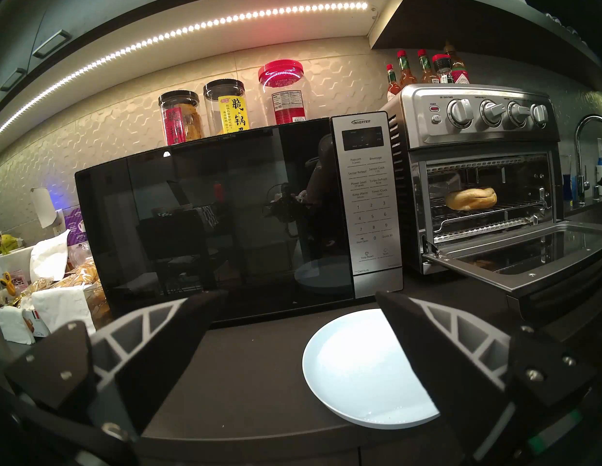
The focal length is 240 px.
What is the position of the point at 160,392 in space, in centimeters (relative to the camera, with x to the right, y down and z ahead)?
(-4.6, 5.2, 6.7)

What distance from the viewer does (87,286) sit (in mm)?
355

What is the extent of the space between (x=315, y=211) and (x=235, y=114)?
0.318 meters

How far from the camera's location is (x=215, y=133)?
1.688 ft

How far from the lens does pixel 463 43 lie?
61.4 centimetres

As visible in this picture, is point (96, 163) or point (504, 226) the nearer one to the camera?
point (504, 226)

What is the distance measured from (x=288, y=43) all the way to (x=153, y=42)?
15.32 inches

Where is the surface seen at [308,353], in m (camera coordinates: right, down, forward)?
(0.009, 0.143, 0.272)

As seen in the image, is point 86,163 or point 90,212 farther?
point 86,163

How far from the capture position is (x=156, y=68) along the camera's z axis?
630mm

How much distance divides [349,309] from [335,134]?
0.274 meters

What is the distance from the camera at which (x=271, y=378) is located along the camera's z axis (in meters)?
0.262

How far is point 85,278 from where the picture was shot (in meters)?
0.372

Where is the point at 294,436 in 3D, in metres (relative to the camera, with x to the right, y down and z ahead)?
(-0.006, 0.184, 0.188)

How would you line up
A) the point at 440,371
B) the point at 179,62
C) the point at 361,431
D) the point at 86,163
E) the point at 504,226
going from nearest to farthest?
the point at 440,371 → the point at 361,431 → the point at 504,226 → the point at 179,62 → the point at 86,163

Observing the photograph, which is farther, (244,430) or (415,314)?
(244,430)

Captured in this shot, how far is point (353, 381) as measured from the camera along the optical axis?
0.234m

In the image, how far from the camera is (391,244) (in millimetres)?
372

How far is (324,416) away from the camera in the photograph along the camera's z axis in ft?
0.667

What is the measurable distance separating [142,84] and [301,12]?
1.760 feet

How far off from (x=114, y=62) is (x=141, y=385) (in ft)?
2.780

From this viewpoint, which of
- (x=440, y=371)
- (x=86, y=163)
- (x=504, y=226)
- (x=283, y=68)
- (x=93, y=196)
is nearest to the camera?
(x=440, y=371)

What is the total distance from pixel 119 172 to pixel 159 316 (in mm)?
365
